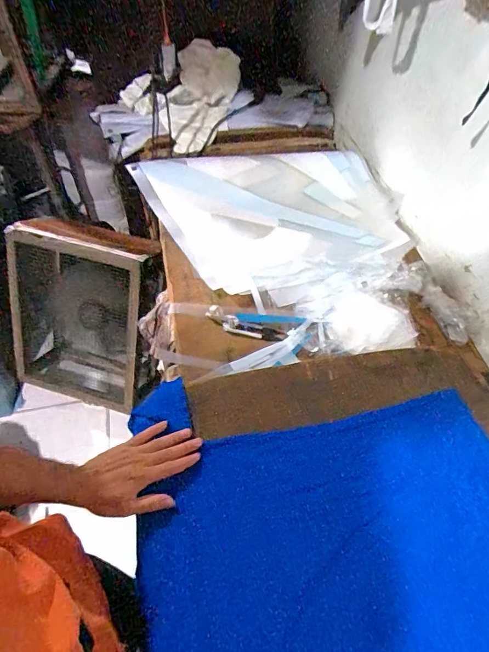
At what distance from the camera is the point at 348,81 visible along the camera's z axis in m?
1.182

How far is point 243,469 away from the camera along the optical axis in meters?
0.599

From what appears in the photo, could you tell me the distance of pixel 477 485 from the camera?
615mm

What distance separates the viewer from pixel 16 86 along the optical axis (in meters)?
1.297

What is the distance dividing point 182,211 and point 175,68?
20.83 inches

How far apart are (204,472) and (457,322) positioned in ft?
1.916

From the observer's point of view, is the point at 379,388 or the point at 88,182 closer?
the point at 379,388

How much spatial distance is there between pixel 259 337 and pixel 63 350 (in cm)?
111.6

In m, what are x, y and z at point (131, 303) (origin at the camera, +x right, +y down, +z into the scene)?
(-0.381, -0.077, 1.320)

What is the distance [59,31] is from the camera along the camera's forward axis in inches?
53.83

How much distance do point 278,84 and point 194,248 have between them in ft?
2.351

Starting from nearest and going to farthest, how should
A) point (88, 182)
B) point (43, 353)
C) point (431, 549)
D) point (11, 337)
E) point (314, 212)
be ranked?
point (431, 549) → point (314, 212) → point (11, 337) → point (43, 353) → point (88, 182)

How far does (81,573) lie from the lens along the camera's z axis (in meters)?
0.503

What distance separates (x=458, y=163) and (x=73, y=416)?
145.2cm

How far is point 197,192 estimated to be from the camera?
1002 mm

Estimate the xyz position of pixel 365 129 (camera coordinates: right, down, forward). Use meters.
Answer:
(0.361, -0.586, 1.167)

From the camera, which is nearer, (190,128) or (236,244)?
(236,244)

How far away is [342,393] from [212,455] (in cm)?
25.6

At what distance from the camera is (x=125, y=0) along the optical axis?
109.2 cm

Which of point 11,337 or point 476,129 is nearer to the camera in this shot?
point 476,129

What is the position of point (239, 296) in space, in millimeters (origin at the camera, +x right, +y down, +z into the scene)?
(-11, -64, 846)

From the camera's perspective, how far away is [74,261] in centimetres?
130.5

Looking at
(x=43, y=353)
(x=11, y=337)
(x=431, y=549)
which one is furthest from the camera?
(x=43, y=353)
